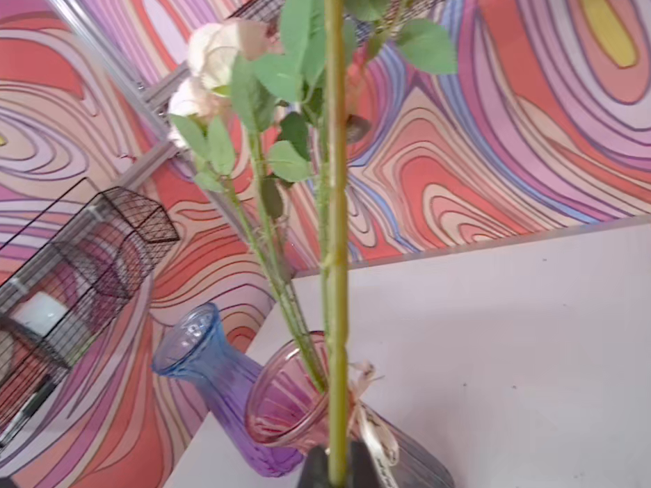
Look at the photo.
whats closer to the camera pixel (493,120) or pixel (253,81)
pixel (253,81)
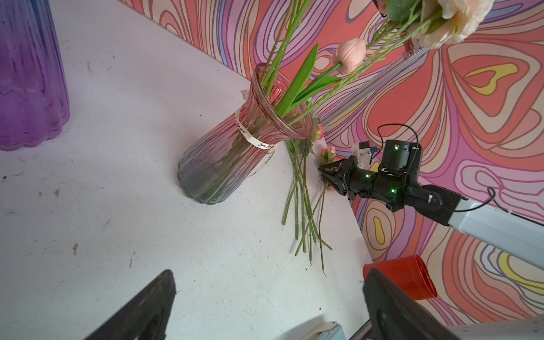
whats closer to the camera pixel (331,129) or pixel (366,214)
pixel (366,214)
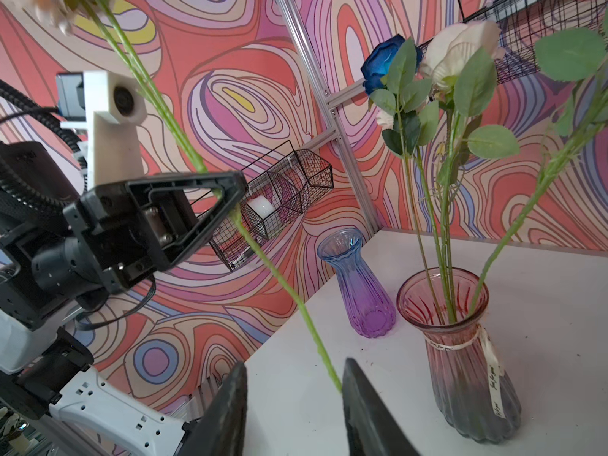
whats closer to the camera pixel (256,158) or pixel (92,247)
pixel (92,247)
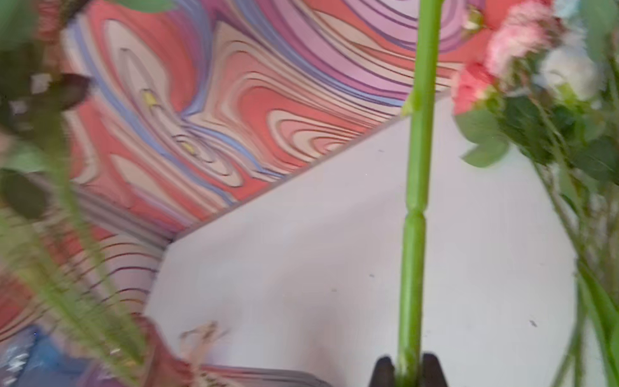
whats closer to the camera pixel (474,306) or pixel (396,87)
pixel (474,306)
